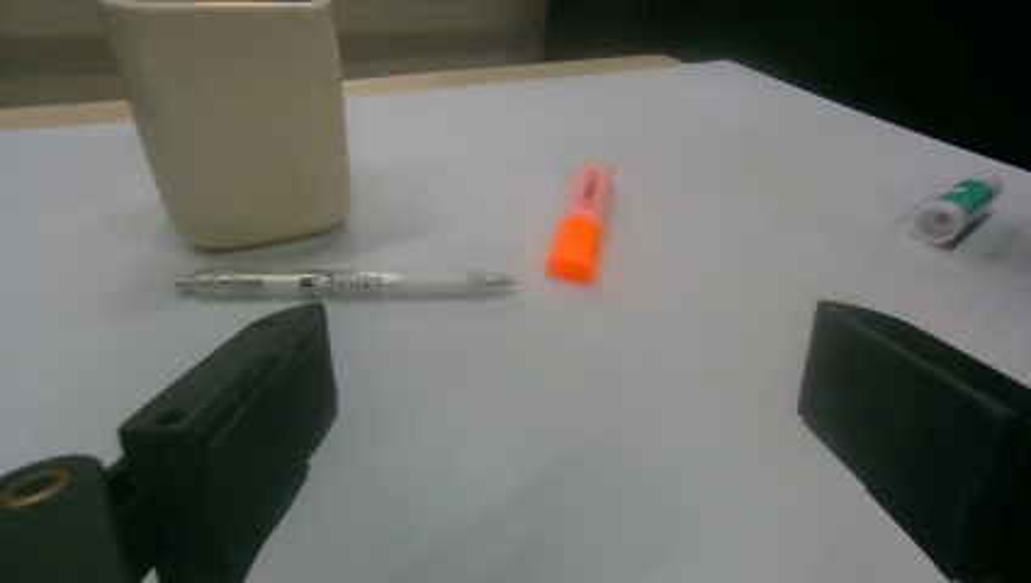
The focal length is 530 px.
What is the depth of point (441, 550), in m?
0.16
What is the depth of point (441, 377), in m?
0.21
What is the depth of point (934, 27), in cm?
79.3
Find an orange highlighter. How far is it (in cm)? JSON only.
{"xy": [582, 224], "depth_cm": 28.4}
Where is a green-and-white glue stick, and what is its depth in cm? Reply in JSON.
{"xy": [956, 207], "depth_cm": 32.9}
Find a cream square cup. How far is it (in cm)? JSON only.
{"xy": [234, 115], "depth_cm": 21.3}
